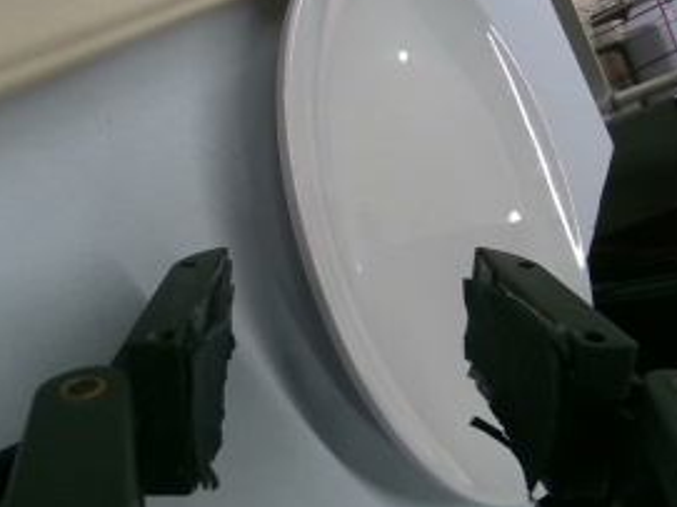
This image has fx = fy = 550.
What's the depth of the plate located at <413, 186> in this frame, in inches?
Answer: ~8.2 inches
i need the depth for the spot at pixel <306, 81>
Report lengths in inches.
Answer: ~6.2 inches
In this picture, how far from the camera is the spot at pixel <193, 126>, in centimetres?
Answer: ~13.5 centimetres
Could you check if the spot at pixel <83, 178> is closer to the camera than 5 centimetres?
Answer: no
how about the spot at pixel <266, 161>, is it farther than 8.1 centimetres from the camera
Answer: yes
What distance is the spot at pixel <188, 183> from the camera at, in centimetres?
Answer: ~13.0 centimetres
